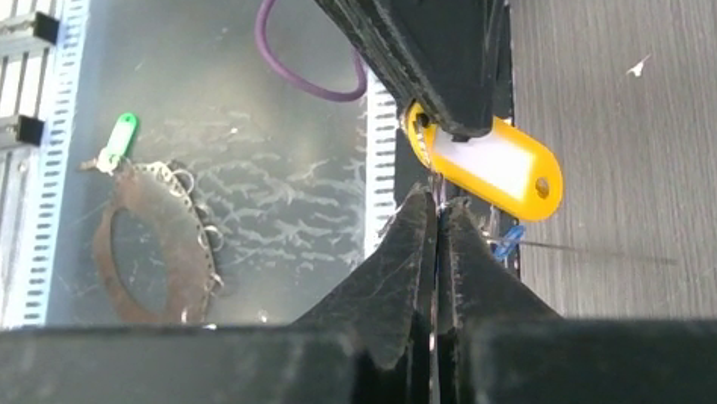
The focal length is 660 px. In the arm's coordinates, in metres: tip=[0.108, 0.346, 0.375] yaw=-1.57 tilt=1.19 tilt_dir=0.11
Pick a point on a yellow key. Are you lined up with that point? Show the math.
Yellow key: pixel (501, 165)
Where the gripper would land if lowered straight down: (580, 303)
Gap right in the picture: about 0.011 m (measured in the arm's xy plane; from this camera angle, the point appears left of the landing spot)
Gap up in the picture: about 0.015 m
Picture right, in the arm's axes = (cos(yaw), sin(yaw)) = (cos(-1.57), sin(-1.57)) = (0.001, -1.000)
Picture up, in the arm's axes = (-sin(yaw), cos(yaw)) = (1.000, 0.001)
Move = gap right * picture right + gap up * picture up = 0.011 * (0.001, -1.000) + 0.015 * (1.000, 0.001) = (0.015, -0.011) m
Target = tip + move = (0.108, 0.346) + (0.015, -0.011) = (0.123, 0.335) m
Distance to move = sqrt(0.015^2 + (-0.011)^2) = 0.019 m
Lined up (within 0.02 m)? 0.019 < 0.02, so yes
